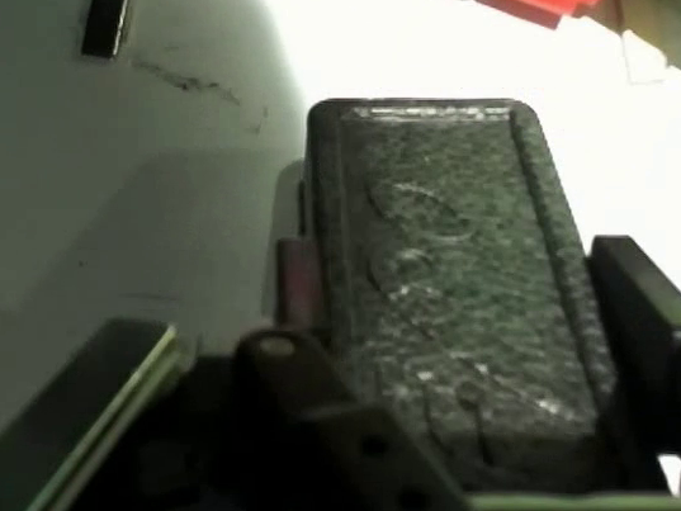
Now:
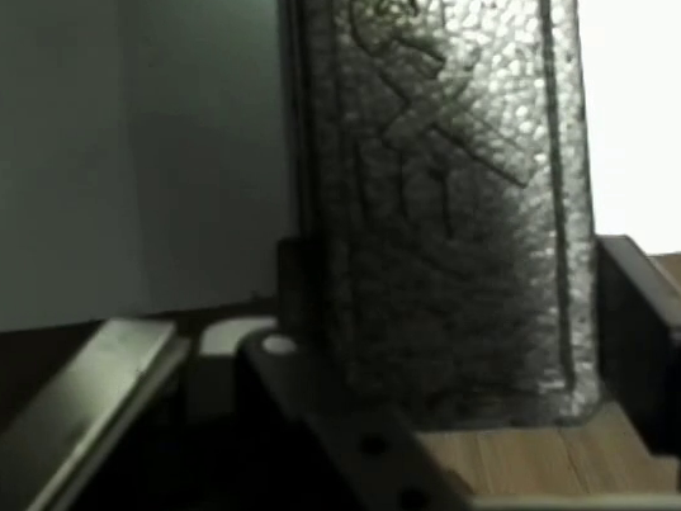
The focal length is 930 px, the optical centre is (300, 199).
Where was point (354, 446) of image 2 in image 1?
on the gripper
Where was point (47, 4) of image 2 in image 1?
out of view
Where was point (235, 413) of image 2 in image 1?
on the gripper
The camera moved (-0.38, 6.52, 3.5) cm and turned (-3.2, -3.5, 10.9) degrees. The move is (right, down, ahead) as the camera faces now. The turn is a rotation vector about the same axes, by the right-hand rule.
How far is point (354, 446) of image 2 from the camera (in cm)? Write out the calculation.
In image 1: it moves with the camera, so can't triangulate
Depth: about 9.4 cm
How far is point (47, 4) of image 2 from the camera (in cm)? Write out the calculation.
In image 1: out of view, so can't triangulate
Depth: about 22.1 cm
